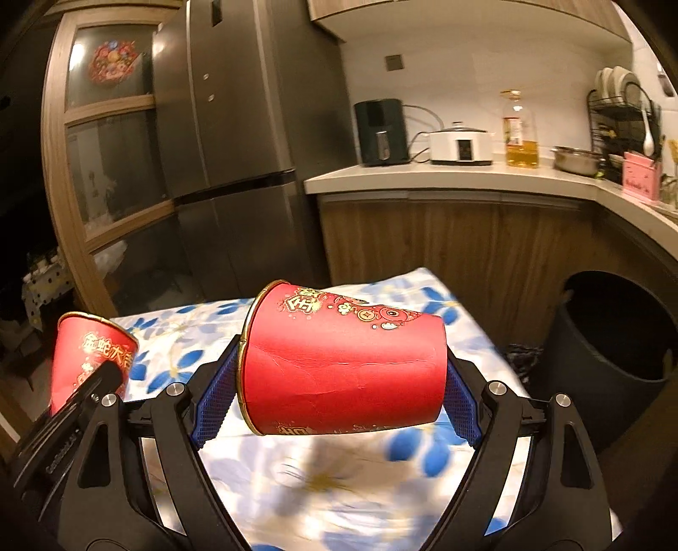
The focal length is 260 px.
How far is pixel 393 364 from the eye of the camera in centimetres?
8.8

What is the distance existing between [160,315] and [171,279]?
2.925ft

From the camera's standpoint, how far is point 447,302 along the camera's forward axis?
390mm

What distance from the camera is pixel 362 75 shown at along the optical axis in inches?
41.44

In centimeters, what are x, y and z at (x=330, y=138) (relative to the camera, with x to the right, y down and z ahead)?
(-2.2, -55.6, 99.3)

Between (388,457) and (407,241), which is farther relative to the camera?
(407,241)

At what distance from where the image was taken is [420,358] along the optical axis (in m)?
0.088

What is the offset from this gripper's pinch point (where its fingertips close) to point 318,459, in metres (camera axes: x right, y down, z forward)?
(-0.017, 0.129, 0.052)

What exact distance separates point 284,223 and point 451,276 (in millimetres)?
580

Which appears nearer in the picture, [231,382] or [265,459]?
[231,382]

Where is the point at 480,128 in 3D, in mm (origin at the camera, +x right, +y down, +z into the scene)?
(688, -671, 949)

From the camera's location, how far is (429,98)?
0.986m

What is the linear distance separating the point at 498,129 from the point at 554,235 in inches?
25.82

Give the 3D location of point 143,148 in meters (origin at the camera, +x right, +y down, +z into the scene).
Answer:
(-0.982, -0.621, 0.936)

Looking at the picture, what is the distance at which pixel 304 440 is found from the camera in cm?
20.0

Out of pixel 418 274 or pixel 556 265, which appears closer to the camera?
pixel 418 274

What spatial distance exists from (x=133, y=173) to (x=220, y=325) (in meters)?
1.126

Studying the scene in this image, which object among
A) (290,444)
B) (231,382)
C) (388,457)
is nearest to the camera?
(231,382)

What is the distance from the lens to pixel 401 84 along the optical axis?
1.004 meters

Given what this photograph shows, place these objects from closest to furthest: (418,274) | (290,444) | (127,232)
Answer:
(290,444) < (418,274) < (127,232)

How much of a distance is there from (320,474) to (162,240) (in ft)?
4.373

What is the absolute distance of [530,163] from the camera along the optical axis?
29.87 inches

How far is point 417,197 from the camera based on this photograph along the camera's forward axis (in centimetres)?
74.0

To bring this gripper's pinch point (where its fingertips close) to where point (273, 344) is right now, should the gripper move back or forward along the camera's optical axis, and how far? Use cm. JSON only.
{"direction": "back", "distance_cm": 3.2}

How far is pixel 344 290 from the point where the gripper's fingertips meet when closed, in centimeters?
34.9

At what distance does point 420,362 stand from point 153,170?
1.464 m

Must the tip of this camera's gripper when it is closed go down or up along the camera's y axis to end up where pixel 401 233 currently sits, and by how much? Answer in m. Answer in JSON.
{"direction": "up", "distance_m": 0.154}
